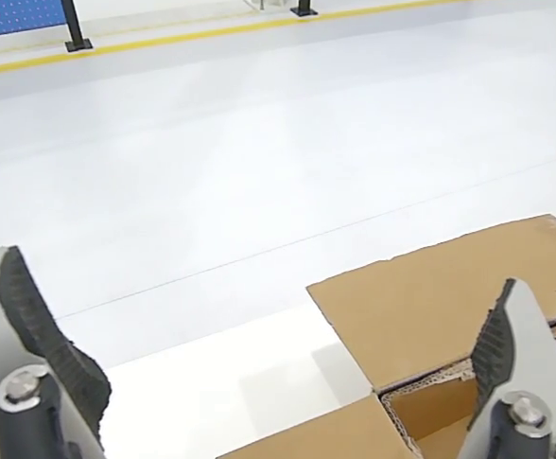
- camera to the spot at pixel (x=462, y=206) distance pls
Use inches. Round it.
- Roughly 67in.
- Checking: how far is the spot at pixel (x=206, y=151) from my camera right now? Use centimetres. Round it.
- Roughly 187cm.
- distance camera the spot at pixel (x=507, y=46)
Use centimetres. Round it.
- Roughly 277cm.
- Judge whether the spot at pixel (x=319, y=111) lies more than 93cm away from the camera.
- Yes.
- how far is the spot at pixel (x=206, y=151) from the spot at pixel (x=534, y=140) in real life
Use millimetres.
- Roughly 1472mm.
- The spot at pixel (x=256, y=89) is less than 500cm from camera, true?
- Yes.
